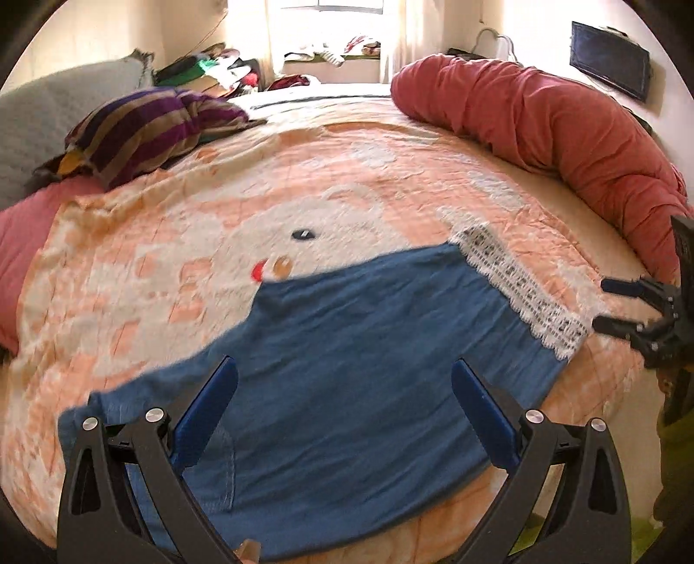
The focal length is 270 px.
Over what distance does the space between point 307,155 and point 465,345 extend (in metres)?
0.48

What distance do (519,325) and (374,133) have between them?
0.58 m

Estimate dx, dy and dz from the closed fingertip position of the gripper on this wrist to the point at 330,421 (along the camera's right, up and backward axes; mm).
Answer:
(-10, -61, -42)

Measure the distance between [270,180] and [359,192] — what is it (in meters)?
0.17

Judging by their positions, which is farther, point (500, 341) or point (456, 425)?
point (500, 341)

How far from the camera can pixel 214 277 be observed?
0.29 metres

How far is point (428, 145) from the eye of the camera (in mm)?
565

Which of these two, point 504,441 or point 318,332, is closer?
point 504,441

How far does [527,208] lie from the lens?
0.39 metres

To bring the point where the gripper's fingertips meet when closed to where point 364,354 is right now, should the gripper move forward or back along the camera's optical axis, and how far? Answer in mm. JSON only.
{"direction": "forward", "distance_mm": 78}

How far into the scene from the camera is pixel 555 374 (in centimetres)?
18.0

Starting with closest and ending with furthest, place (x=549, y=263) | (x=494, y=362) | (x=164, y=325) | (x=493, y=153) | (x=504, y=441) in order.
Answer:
1. (x=504, y=441)
2. (x=494, y=362)
3. (x=164, y=325)
4. (x=549, y=263)
5. (x=493, y=153)

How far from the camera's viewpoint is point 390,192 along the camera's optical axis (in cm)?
41.3

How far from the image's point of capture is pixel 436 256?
284 millimetres

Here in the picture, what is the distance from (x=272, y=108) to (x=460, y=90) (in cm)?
74.3

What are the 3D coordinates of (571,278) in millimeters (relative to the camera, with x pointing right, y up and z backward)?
(314, 11, -269)

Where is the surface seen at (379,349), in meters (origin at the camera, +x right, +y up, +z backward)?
(0.029, -0.051, -0.212)

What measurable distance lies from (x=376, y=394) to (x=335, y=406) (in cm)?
3.1

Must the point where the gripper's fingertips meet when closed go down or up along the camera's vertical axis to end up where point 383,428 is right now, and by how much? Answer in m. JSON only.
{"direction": "down", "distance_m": 0.065}

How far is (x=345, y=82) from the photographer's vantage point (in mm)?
2103

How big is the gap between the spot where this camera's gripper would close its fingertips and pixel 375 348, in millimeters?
88

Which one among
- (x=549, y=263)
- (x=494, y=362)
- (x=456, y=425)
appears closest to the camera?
(x=456, y=425)

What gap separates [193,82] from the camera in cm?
110.4

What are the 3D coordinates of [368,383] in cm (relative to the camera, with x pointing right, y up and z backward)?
(1.8, -7.2, -18.9)

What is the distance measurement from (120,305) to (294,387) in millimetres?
275

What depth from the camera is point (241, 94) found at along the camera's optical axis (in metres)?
1.34

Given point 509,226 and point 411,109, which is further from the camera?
point 411,109
